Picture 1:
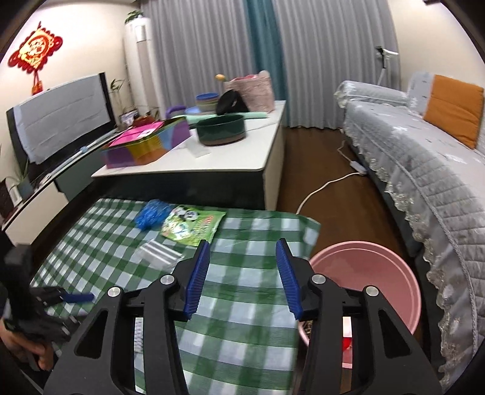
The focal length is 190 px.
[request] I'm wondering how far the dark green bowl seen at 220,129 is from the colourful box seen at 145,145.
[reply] about 203 mm
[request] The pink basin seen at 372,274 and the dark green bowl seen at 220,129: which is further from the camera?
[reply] the dark green bowl
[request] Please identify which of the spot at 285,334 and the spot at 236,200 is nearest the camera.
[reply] the spot at 285,334
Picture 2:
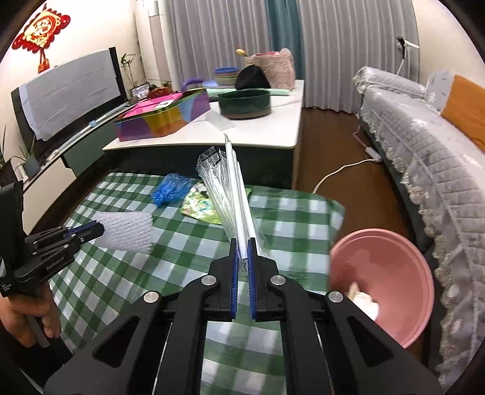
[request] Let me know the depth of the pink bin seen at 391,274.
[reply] about 299 mm
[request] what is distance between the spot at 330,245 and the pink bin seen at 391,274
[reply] about 227 mm
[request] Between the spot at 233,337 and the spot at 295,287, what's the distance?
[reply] about 176 mm
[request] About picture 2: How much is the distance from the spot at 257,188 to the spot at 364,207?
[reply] about 614 mm
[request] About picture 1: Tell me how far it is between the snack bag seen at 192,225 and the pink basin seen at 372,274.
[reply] about 414 mm
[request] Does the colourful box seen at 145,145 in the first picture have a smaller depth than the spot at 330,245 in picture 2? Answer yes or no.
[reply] no
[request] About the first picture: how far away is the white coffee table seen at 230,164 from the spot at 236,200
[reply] about 76 mm
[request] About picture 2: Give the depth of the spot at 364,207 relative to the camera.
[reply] about 708 mm
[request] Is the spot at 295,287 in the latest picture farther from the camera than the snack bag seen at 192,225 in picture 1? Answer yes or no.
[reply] no
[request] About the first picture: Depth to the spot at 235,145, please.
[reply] about 459 mm
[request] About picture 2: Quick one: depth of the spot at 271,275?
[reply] about 84 mm
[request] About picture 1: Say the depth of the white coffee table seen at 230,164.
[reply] about 367 mm
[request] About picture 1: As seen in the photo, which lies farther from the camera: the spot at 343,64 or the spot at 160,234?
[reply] the spot at 343,64
